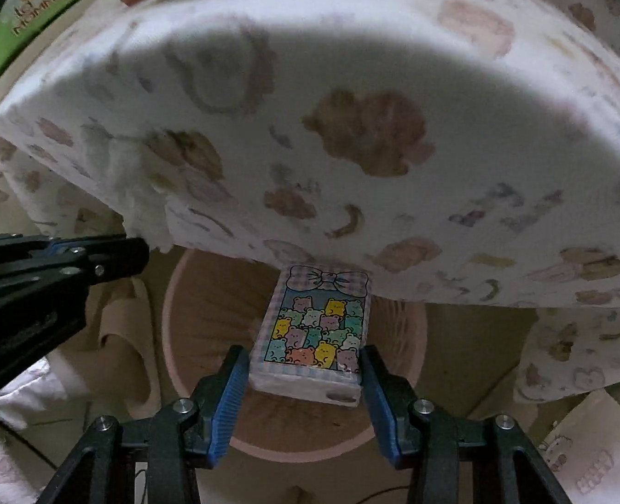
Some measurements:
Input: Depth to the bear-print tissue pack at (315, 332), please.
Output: Looks like 12.9 centimeters.
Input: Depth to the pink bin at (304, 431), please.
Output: Looks like 23.3 centimeters.
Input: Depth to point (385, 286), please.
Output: Looks like 17.1 centimeters.
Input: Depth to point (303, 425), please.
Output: Looks like 24.8 centimeters.
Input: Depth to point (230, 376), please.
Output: Looks like 9.3 centimeters.
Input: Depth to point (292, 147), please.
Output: Looks like 8.2 centimeters.
